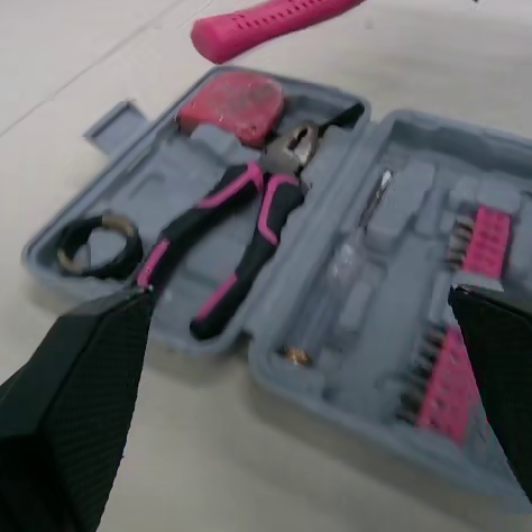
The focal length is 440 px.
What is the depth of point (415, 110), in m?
0.277
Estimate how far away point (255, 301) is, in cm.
19.7
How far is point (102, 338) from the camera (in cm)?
7.2
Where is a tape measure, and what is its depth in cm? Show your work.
Location: (238, 100)
Edges: (195, 95), (280, 116)
Apparent size = sqrt((280 - 195)^2 + (116 - 95)^2) = 88 px
True size ≈ 6.0 cm
Depth = focal length * true size / apparent size = 440 * 6.0 / 88 = 30.0 cm
